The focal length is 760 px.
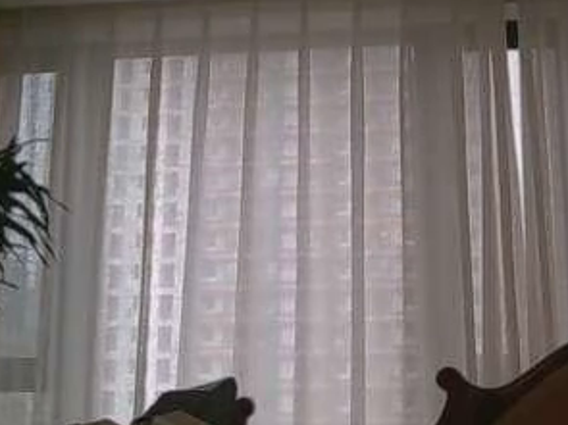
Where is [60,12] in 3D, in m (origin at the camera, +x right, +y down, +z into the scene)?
(-0.858, -0.780, 3.063)

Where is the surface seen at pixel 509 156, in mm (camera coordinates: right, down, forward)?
(795, -198, 2588)

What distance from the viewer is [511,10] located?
273.5 centimetres

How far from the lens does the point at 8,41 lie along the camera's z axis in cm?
308.6

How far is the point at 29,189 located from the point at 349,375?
116.7 centimetres

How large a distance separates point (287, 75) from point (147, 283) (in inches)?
35.82

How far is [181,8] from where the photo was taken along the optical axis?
2964mm

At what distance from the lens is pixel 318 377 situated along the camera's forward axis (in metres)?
2.56

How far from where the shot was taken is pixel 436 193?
2.61 meters

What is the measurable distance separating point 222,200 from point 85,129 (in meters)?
0.62

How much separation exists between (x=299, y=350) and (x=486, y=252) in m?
0.72

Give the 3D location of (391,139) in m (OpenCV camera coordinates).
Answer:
(0.389, -0.263, 2.683)

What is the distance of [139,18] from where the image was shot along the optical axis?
3001 millimetres

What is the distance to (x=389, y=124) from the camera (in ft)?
8.85

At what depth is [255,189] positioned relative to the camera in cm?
275.1

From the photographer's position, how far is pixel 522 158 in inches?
101.98

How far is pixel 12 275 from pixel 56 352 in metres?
0.34

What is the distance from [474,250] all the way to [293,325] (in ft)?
2.22
